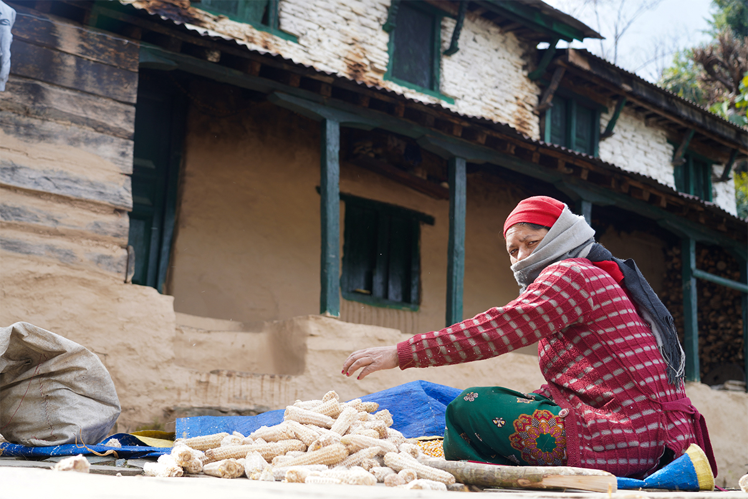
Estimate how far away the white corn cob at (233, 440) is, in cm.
296.3
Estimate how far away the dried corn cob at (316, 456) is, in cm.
246.3
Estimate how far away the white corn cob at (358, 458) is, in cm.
249.0
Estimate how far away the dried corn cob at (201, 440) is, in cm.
295.5
